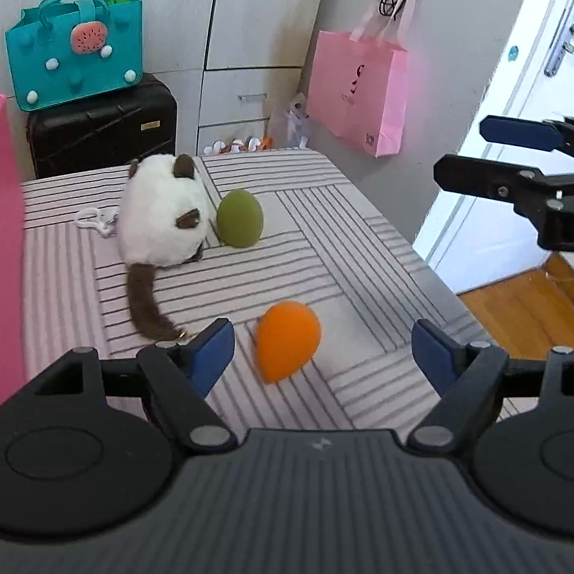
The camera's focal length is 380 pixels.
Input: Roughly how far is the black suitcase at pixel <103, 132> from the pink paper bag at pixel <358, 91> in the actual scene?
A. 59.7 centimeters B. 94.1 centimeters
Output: A.
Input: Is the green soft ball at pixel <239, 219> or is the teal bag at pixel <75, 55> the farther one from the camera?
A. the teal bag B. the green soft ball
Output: A.
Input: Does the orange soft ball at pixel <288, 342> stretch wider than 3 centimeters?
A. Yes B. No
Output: A.
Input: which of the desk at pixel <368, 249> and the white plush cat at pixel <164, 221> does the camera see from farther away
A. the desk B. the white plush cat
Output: A.
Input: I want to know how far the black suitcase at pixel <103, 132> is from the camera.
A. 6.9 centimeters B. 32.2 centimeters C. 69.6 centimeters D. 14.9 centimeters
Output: C.
